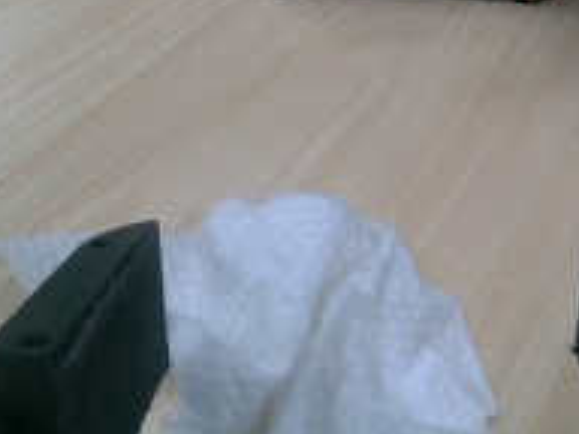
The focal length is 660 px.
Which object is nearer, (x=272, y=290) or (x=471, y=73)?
(x=272, y=290)

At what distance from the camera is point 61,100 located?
0.198m

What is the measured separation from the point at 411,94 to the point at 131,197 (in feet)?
0.321

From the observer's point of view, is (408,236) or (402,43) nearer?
(408,236)

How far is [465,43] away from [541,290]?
0.100 metres

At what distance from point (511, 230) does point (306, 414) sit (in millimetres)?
98

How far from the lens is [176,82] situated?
0.208m

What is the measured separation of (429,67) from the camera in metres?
0.225

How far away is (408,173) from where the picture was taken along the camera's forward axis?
19.8 cm

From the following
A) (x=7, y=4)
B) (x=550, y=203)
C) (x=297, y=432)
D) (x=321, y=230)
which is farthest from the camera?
(x=7, y=4)

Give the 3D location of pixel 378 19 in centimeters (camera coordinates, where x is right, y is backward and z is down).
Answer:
(3.2, -23.6, -7.2)

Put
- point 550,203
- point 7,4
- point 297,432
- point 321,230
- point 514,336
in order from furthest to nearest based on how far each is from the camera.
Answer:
point 7,4
point 550,203
point 514,336
point 321,230
point 297,432

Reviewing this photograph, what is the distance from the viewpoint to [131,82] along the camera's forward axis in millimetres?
206

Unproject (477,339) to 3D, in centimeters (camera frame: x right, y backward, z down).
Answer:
(5.0, -17.0, 3.2)

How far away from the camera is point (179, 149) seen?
7.61 inches

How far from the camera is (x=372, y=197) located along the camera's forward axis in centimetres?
19.2

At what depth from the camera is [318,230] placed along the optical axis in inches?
5.69

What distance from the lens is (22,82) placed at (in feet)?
0.658

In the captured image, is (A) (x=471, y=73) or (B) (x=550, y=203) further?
(A) (x=471, y=73)

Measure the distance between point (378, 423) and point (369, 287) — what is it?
0.029 metres

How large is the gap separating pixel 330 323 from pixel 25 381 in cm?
7.8

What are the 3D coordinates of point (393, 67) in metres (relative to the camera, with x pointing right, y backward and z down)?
(0.036, -0.223, -0.051)
